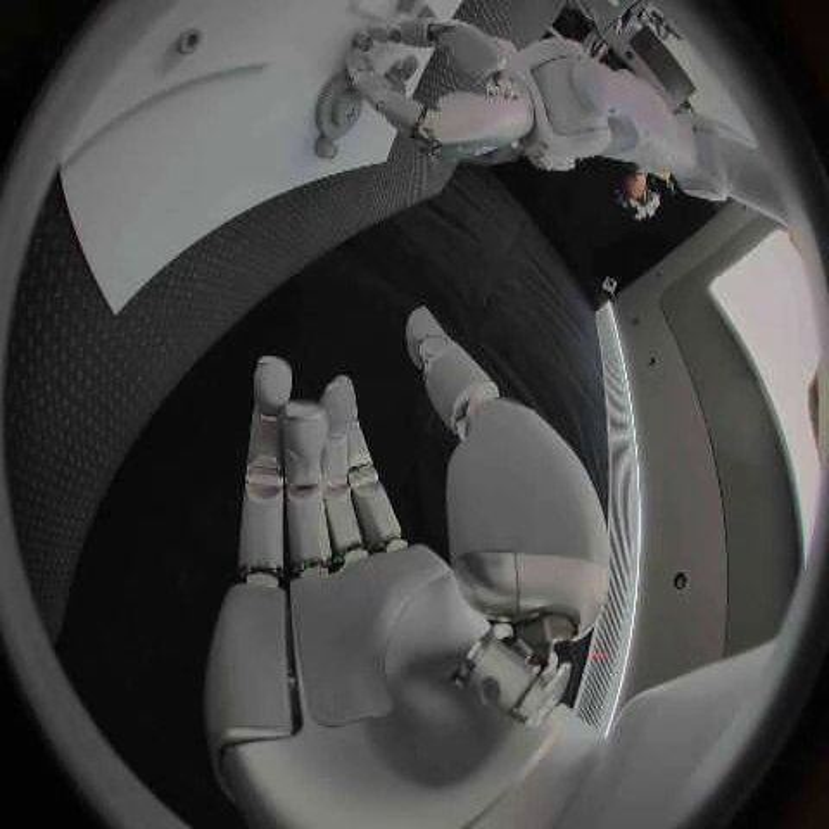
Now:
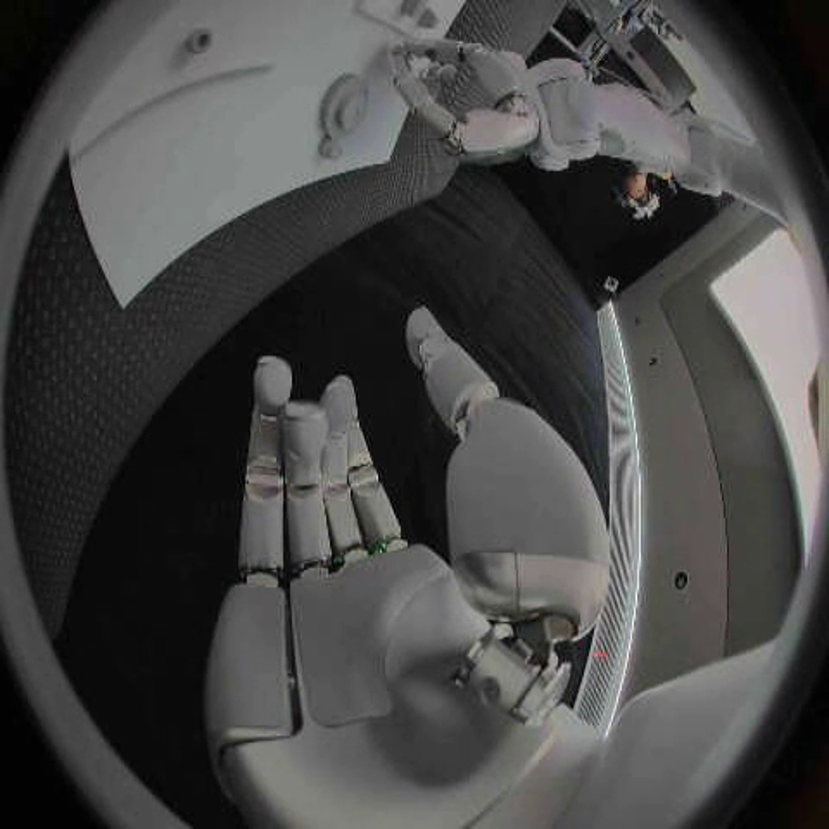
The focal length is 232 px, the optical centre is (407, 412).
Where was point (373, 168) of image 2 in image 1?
[371, 168]
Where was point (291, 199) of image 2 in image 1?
[287, 200]
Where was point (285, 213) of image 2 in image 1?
[282, 214]
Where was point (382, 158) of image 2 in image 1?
[379, 157]
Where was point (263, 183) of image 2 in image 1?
[259, 185]
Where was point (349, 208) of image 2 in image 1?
[347, 208]
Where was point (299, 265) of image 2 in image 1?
[296, 266]
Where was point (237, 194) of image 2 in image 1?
[232, 195]
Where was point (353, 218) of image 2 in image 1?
[350, 219]
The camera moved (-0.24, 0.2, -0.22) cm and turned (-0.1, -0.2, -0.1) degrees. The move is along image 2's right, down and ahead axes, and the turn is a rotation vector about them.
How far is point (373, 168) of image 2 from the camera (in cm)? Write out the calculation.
In image 1: (371, 168)
Lens distortion: too large to triangulate
Depth ≈ 29.0 cm
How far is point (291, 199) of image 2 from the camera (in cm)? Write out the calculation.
In image 1: (287, 200)
Lens distortion: too large to triangulate
Depth ≈ 20.3 cm
